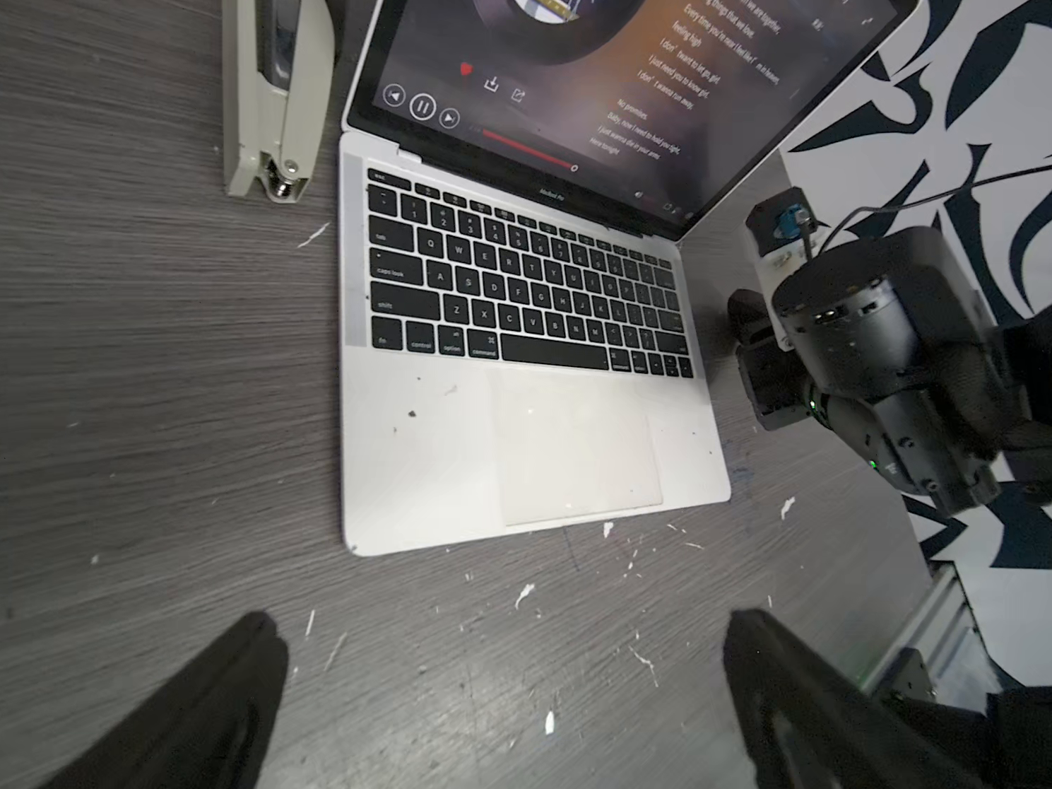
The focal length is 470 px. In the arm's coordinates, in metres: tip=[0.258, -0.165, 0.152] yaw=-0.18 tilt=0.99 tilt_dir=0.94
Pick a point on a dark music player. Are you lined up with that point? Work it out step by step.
Dark music player: at (574, 74)
Spot straight below the gripper: (319, 607)
Error right in the picture: about 0.084 m
Error up in the picture: about 0.257 m
Picture right, in the arm's axes = (cos(yaw), sin(yaw)) = (cos(-0.18), sin(-0.18)) = (0.984, -0.179)
Picture up, in the arm's axes = (-sin(yaw), cos(yaw)) = (0.179, 0.984)
Move = error right * picture right + error up * picture up = 0.084 * (0.984, -0.179) + 0.257 * (0.179, 0.984) = (0.129, 0.238) m
New position = tip + move = (0.258, -0.165) + (0.129, 0.238) = (0.387, 0.073) m
Distance to move = sqrt(0.129^2 + 0.238^2) = 0.271 m
Lined up (within 0.02 m)? 0.271 >= 0.02, so no
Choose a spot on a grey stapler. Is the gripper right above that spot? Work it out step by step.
Grey stapler: at (275, 88)
Spot straight below the gripper: (319, 607)
Error right in the picture: about -0.057 m
Error up in the picture: about 0.211 m
Picture right, in the arm's axes = (cos(yaw), sin(yaw)) = (cos(-0.18), sin(-0.18)) = (0.984, -0.179)
Picture up, in the arm's axes = (-sin(yaw), cos(yaw)) = (0.179, 0.984)
Move = error right * picture right + error up * picture up = -0.057 * (0.984, -0.179) + 0.211 * (0.179, 0.984) = (-0.018, 0.218) m
New position = tip + move = (0.258, -0.165) + (-0.018, 0.218) = (0.240, 0.053) m
Distance to move = sqrt((-0.018)^2 + 0.218^2) = 0.219 m
Lined up (within 0.02 m)? 0.219 >= 0.02, so no
